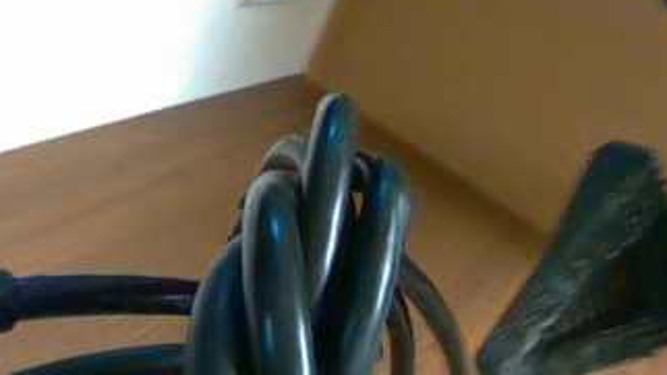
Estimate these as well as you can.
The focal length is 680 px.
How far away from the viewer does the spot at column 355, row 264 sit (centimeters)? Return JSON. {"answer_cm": 8.8}
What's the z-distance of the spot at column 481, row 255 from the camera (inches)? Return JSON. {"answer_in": 32.9}
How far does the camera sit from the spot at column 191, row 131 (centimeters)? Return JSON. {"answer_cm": 79.8}
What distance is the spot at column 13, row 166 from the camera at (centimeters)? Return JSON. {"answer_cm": 61.4}
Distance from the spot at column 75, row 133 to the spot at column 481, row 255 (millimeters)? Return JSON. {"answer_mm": 494}
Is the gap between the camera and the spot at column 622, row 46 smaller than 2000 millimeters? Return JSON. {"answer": true}
